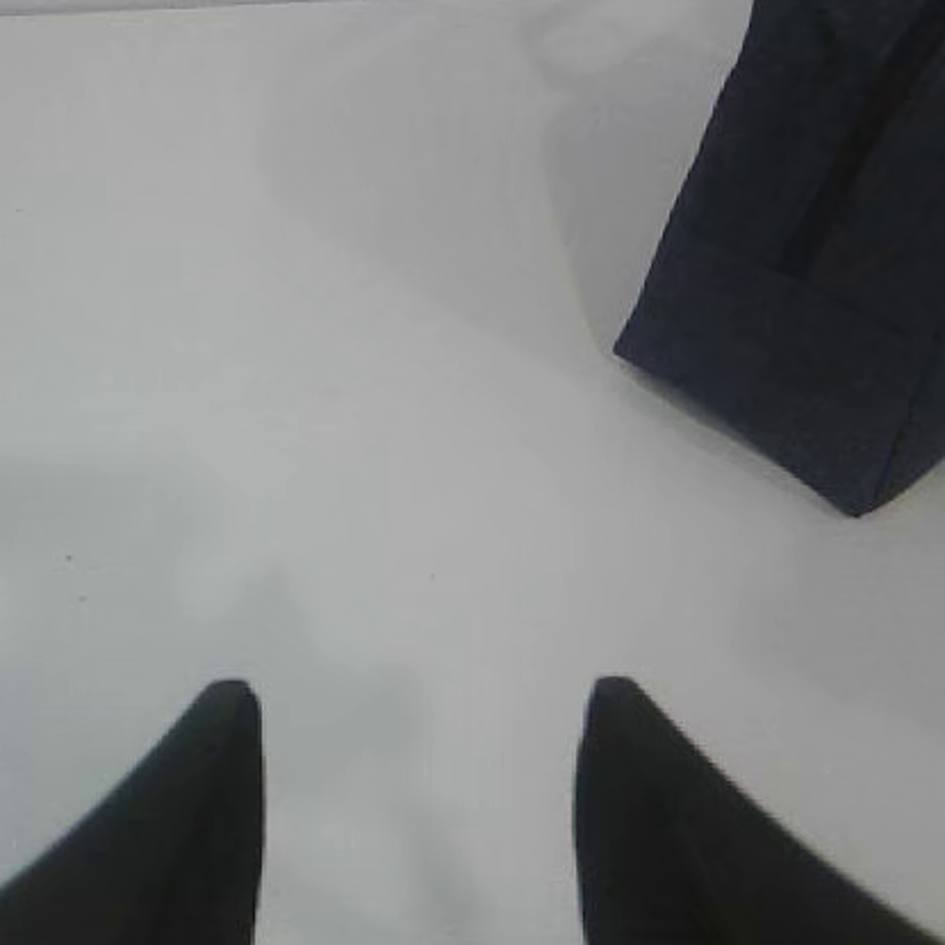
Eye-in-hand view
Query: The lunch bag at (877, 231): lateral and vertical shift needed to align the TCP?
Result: 15.3 cm right, 1.2 cm up.
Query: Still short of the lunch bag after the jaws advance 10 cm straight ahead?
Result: Yes.
